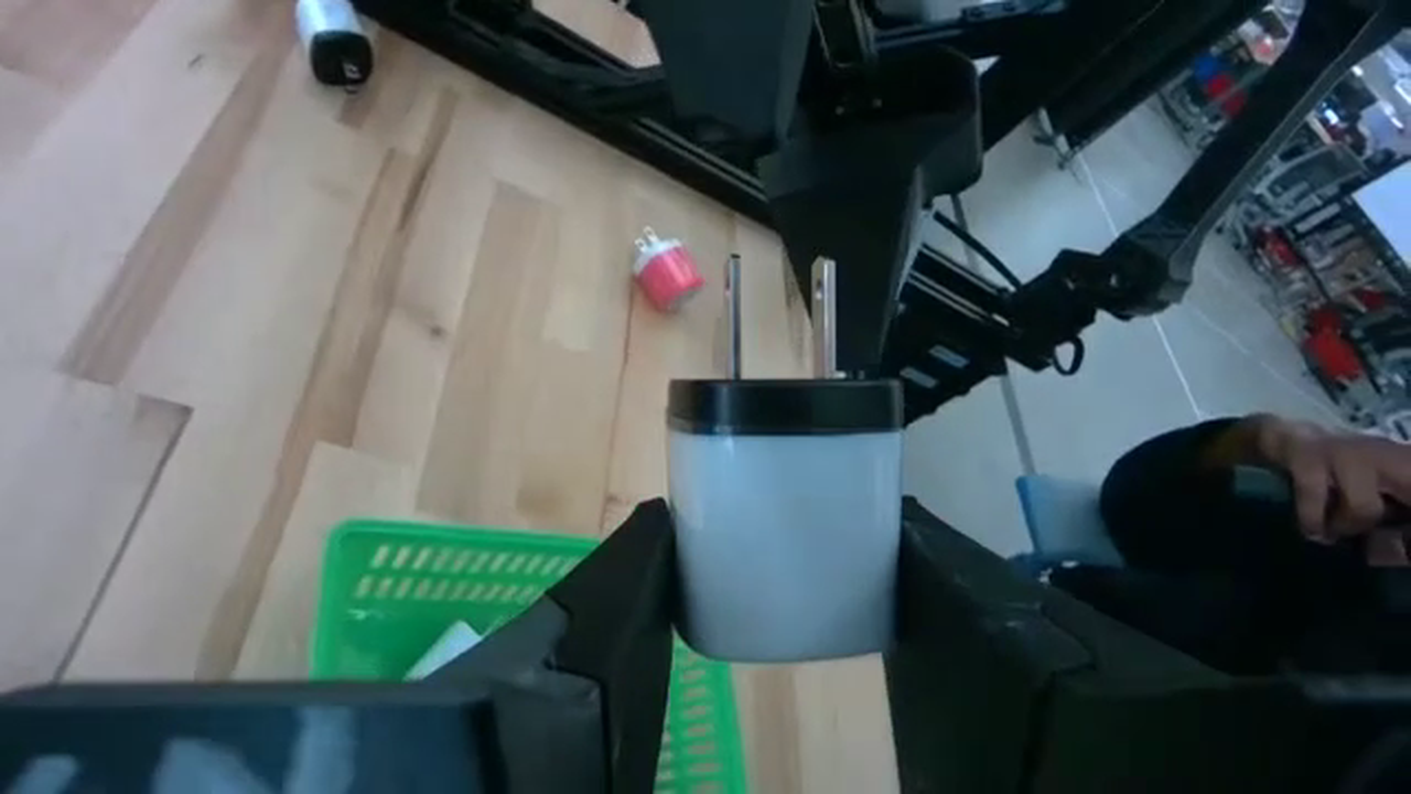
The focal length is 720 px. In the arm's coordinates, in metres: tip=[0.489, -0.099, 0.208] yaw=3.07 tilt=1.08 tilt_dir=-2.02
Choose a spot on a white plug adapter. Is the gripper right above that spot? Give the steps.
White plug adapter: pixel (785, 523)
Going straight down, the gripper lands at: (777, 528)
Error right in the picture ≈ -0.015 m
Error up in the picture ≈ -0.011 m
Picture right, in the arm's axes = (cos(yaw), sin(yaw)) = (cos(3.07), sin(3.07)) = (-0.997, 0.072)
Picture up, in the arm's axes = (-sin(yaw), cos(yaw)) = (-0.072, -0.997)
Move = error right × picture right + error up × picture up = -0.015 × (-0.997, 0.072) + (-0.011) × (-0.072, -0.997) = (0.016, 0.010) m
New position = tip + move = (0.489, -0.099) + (0.016, 0.010) = (0.505, -0.089) m
Length of the move = √(0.016² + 0.010²) = 0.019 m
Lined up (within 0.02 m)? 0.019 < 0.02, so yes
